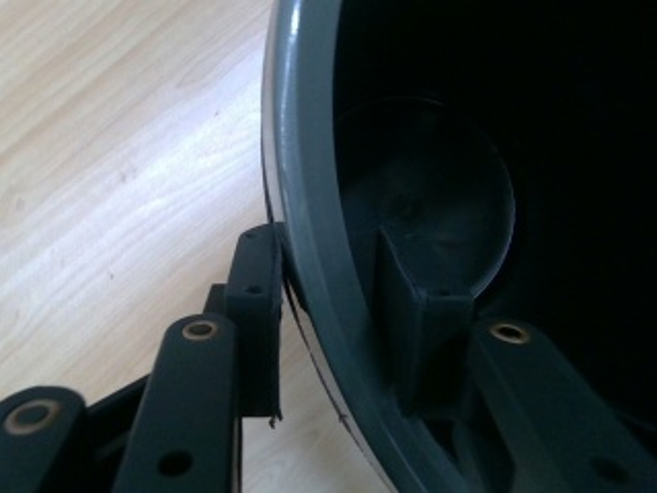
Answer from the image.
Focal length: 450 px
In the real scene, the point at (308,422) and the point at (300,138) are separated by 13.0 in, point to point.
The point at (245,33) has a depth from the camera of 14.1 in.
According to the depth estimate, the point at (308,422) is 14.6 in from the camera.
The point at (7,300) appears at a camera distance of 13.0 in.
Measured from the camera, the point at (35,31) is 13.1 in away.
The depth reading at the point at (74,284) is 13.4 in.
